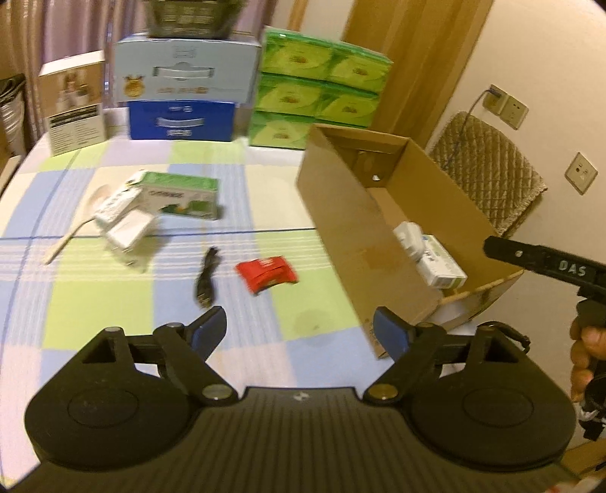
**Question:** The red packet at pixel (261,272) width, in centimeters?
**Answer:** about 3.7 centimeters

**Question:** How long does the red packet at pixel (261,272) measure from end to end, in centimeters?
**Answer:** about 6.3 centimeters

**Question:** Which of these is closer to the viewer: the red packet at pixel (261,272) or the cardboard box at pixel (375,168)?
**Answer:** the red packet

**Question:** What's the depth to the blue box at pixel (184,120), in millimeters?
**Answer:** about 493 millimeters

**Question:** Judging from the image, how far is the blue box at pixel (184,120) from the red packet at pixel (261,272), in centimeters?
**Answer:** about 36.7 centimeters

